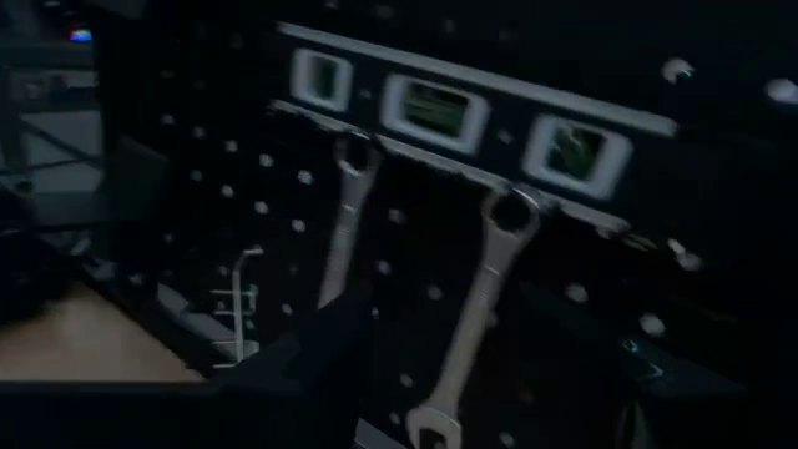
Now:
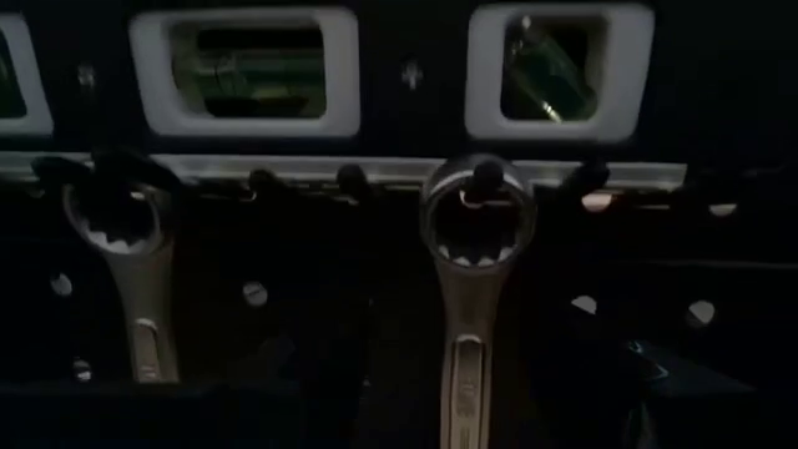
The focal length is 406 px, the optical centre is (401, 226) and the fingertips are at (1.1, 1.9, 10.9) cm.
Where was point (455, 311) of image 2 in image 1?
[489, 254]
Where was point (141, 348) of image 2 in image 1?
[344, 219]
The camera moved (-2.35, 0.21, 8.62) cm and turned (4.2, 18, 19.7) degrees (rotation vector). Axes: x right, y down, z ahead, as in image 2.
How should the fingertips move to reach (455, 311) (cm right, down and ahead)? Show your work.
Same point in image 1: (489, 254)
Lens distortion: small
With the camera's turn undone = (489, 254) rotated by (-4.2, -18, -19.7) degrees = (372, 274)
Parallax in x = 372 - 455 = -83 px
Pixels from centre = 372 - 401 = -29 px
Depth = (focal length × move right - pixels from centre × move ahead) / parallax = (406 × (-2.35) - (-29) × 8.62) / (-83) = (-954.1 - (-249.98)) / (-83) = -704.12 / (-83) = 8.5 cm
Right of the camera = (x - centre x) × depth / focal length = (455 - 401) × 8.5 / 406 = 1.1 cm
Down from the camera = (y - centre y) × depth / focal length = (311 - 226) × 8.5 / 406 = 1.8 cm
Offset = (right, down, depth) - fingertips = (1.1, 1.8, 8.5) - (1.1, 1.9, 10.9) = (0.0, -0.1, -2.4) cm
Would the fingertips close on that exact spot? yes
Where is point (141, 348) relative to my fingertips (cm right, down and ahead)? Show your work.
Same point in image 1: (344, 219)
Lens distortion: small
With the camera's turn undone = (344, 219) rotated by (-4.2, -18, -19.7) degrees = (212, 294)
Parallax in x = 212 - 141 = 71 px
Pixels from centre = 212 - 401 = -189 px
Depth = (focal length × move right - pixels from centre × move ahead) / parallax = (406 × (-2.35) - (-189) × 8.62) / 71 = (-954.1 - (-1629.18)) / 71 = 675.08 / 71 = 9.5 cm
Right of the camera = (x - centre x) × depth / focal length = (141 - 401) × 9.5 / 406 = -6.1 cm
Down from the camera = (y - centre y) × depth / focal length = (348 - 226) × 9.5 / 406 = 2.9 cm
Offset = (right, down, depth) - fingertips = (-6.1, 2.9, 9.5) - (1.1, 1.9, 10.9) = (-7.2, 1.0, -1.4) cm
Would the fingertips close on that exact spot? no
